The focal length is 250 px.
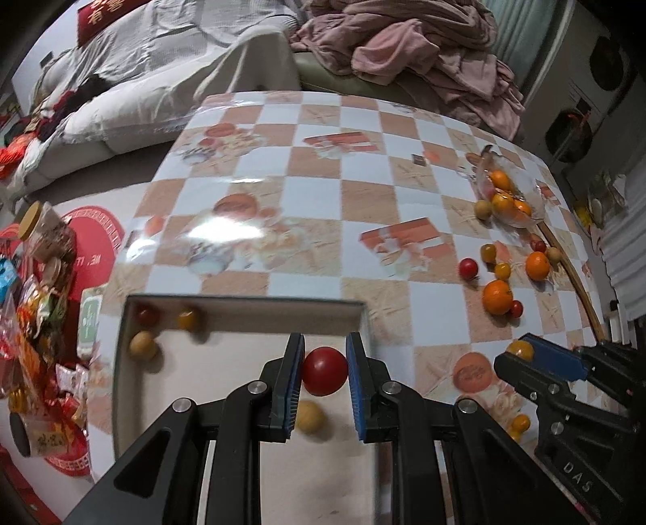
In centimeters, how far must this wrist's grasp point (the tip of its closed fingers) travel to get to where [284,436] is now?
6.8

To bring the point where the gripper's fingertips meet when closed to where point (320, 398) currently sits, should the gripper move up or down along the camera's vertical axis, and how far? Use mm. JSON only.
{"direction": "down", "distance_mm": 62}

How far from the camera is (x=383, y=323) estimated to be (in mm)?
214

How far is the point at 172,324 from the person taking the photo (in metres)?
0.193

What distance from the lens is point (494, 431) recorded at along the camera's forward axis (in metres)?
0.051

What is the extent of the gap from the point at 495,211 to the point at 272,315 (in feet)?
0.987

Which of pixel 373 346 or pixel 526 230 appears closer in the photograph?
pixel 373 346

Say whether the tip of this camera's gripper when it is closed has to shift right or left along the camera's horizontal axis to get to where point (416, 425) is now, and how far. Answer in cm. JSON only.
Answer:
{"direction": "right", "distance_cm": 2.6}

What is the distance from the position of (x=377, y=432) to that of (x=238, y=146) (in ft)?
1.161

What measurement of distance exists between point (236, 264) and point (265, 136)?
20.7 centimetres

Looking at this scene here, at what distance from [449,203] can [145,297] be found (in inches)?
13.83

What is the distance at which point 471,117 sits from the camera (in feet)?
1.997

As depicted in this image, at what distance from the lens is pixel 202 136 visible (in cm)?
30.6

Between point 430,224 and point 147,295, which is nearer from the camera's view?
point 147,295

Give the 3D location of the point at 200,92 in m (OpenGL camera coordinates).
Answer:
(-0.469, 0.685, -0.653)

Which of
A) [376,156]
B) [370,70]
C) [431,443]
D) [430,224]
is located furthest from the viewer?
[370,70]

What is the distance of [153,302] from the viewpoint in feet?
0.583

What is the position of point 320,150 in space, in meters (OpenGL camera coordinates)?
(-0.006, 0.167, -0.302)

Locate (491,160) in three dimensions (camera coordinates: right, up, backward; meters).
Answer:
(0.254, 0.177, -0.291)

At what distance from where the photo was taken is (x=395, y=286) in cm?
23.0

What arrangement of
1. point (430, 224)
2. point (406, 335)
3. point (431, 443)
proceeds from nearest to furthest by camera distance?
point (431, 443) < point (406, 335) < point (430, 224)

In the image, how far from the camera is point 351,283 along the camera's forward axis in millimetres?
227

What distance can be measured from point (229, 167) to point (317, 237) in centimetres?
15.6

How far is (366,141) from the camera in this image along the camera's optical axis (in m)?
0.320

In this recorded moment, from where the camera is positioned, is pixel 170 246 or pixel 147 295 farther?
pixel 170 246

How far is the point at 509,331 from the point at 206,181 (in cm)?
40.0

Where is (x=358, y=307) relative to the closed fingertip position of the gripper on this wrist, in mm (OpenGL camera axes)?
(25, 10, -57)
